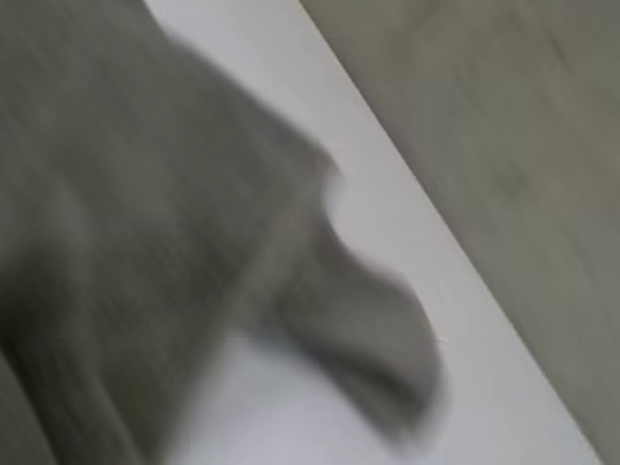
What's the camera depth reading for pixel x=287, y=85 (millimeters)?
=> 627
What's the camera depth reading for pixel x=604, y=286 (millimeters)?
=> 665
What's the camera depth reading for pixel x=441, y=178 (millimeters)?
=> 723
